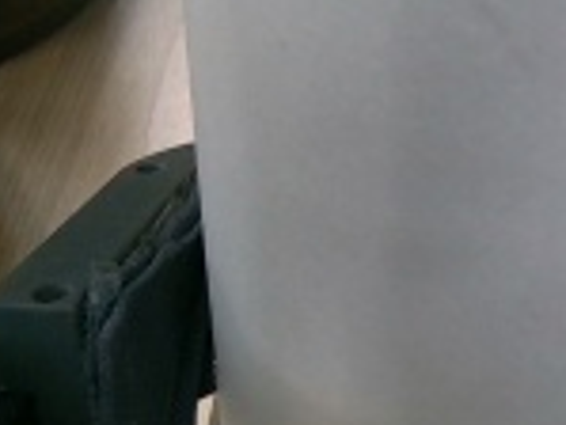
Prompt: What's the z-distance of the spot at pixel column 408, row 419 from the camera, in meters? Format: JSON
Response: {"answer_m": 0.063}

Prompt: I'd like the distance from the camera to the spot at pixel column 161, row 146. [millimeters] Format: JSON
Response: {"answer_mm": 211}

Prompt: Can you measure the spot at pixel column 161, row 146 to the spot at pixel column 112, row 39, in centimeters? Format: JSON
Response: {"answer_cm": 3.2}

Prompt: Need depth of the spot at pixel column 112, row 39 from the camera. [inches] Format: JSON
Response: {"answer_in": 8.7}

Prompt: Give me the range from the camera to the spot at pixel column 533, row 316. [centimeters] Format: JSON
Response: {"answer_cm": 5.4}

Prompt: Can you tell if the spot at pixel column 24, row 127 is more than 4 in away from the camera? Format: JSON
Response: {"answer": true}

